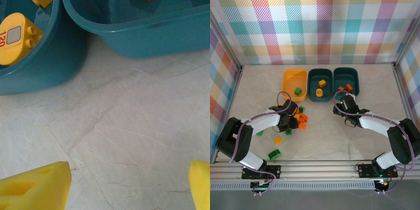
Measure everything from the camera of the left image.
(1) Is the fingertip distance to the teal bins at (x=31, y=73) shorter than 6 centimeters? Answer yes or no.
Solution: No.
